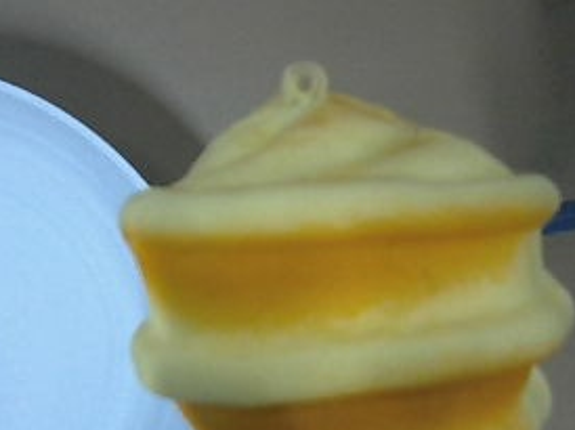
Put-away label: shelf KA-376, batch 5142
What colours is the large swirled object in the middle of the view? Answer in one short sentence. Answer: It is pale yellow and orange.
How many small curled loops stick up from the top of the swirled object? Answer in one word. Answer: One
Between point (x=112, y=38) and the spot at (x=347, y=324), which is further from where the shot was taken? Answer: Point (x=112, y=38).
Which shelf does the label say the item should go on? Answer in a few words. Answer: Shelf KA-376
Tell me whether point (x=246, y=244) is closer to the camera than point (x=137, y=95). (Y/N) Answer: Y.
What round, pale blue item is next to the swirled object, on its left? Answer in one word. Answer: Plate
